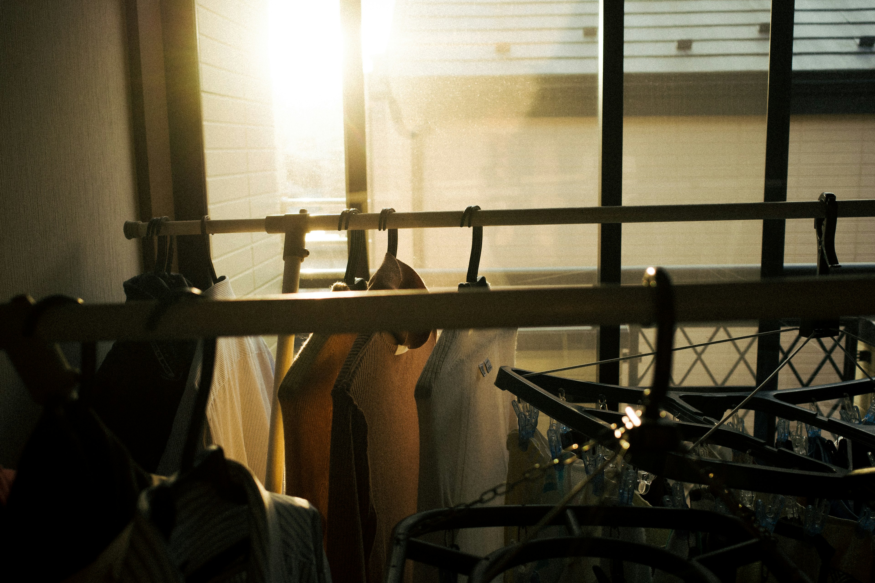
Is distance camera to the blue plastic clothespin near (525, 421) smaller than 1600 millimetres? Write 1 for yes and 0 for no. Answer: 1
What's the camera depth reading for the metal rod near (651, 354)? Answer: About 1012 millimetres from the camera.
Estimate the camera's range to pixel (307, 471). Answer: Its depth is about 844 millimetres.
Camera-to-pixel (356, 428) range? Answer: It's about 808 millimetres away.
Report the depth value at pixel (393, 300). Answer: About 574 millimetres.
What is the depth value of pixel (435, 462)? Answer: 849 millimetres, roughly.
